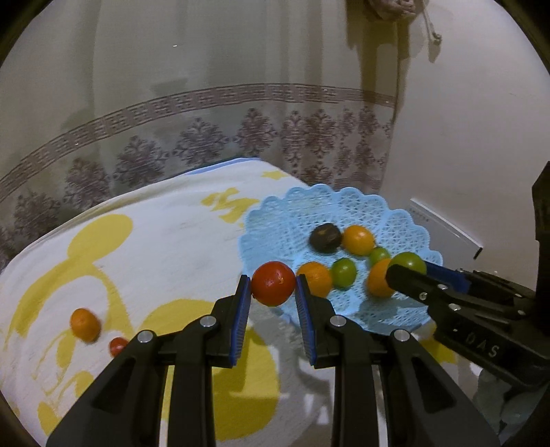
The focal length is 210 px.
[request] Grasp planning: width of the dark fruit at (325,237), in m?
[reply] About 0.041 m.
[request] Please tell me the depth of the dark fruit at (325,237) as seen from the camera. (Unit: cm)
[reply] About 24.7 cm.
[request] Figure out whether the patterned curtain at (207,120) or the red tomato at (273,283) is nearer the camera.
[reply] The red tomato.
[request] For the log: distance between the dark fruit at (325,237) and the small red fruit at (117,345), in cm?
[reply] About 25.9 cm.
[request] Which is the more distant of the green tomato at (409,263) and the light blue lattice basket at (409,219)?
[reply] The light blue lattice basket.
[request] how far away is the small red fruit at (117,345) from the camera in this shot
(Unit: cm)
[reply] About 13.7 cm.
